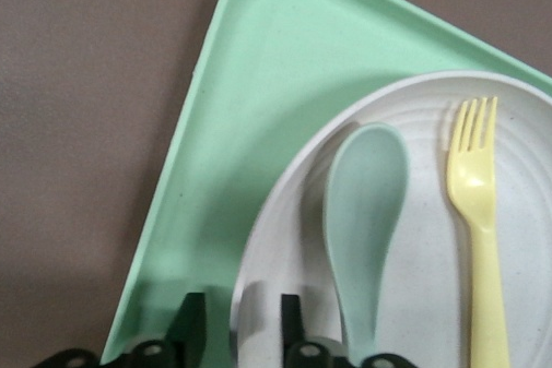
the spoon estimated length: 8.2 centimeters
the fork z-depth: 19.0 centimeters
